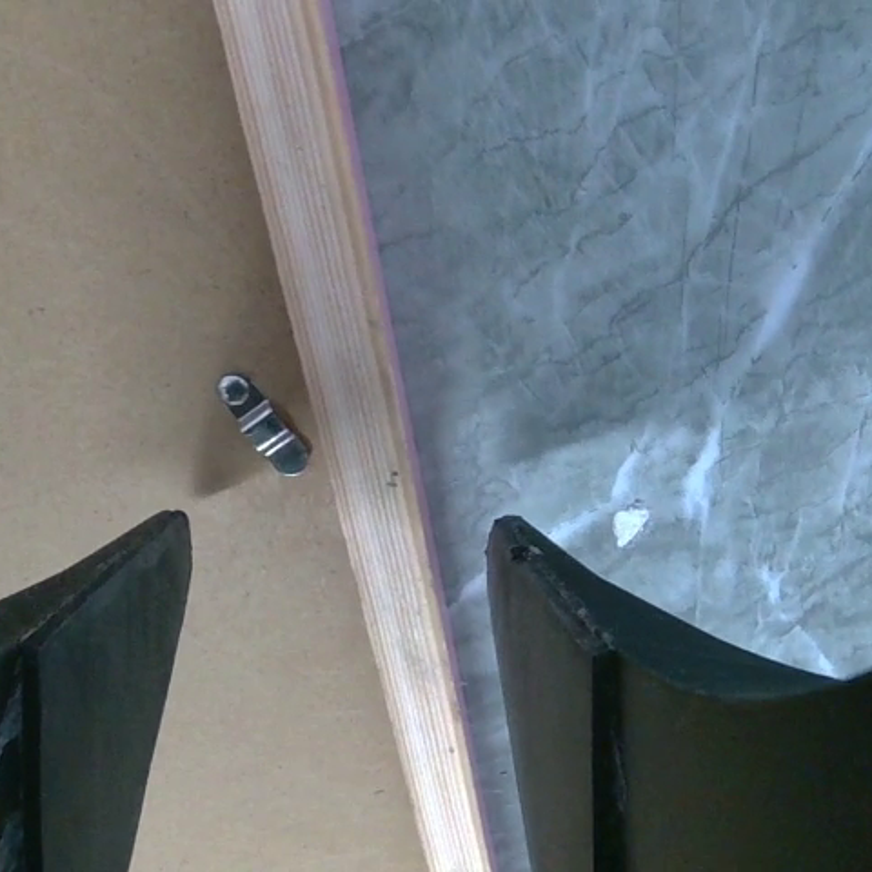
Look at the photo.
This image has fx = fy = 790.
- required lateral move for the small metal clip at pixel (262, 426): Left
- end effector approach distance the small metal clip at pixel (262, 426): 2.1 cm
